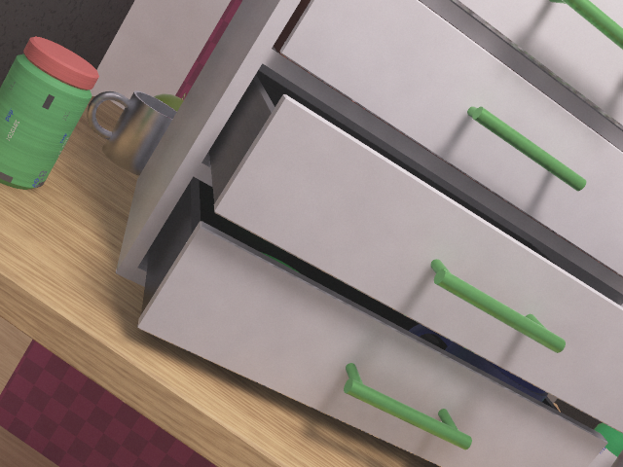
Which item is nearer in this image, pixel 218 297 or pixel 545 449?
pixel 218 297

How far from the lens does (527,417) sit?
0.55 meters

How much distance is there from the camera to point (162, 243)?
1.814 ft

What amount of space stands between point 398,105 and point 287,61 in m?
0.09

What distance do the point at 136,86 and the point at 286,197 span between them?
9.908 ft

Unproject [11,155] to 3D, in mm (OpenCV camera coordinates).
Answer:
(-242, -63, 553)

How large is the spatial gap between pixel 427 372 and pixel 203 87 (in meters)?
0.33

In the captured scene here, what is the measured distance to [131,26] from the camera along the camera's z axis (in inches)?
123.56

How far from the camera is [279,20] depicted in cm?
49.5

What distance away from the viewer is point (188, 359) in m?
0.50

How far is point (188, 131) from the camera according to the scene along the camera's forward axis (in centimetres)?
58.2

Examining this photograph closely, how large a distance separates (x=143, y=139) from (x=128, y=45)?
2.60 meters

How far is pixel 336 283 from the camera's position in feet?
2.51

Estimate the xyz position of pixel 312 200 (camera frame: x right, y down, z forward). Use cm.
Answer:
(0.1, -2.1, 43.8)

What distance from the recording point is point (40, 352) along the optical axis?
58.64 inches

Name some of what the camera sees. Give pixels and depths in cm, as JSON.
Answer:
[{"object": "jar", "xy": [40, 110], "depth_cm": 54.4}]

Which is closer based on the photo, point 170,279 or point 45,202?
point 170,279

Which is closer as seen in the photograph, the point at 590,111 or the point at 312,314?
the point at 312,314
